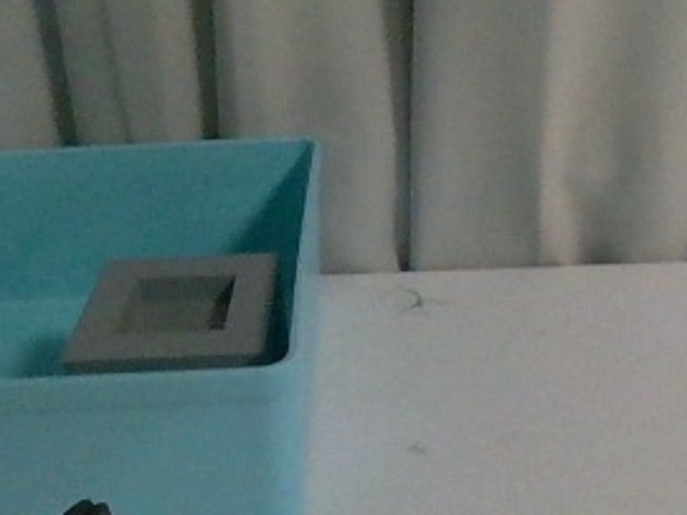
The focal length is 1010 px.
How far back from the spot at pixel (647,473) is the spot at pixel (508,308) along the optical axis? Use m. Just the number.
0.133
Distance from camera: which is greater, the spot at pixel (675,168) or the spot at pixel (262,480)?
spot at pixel (675,168)
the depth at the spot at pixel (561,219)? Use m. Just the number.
0.637
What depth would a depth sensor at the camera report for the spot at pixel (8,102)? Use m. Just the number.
0.597
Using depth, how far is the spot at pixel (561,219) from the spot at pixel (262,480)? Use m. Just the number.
0.295
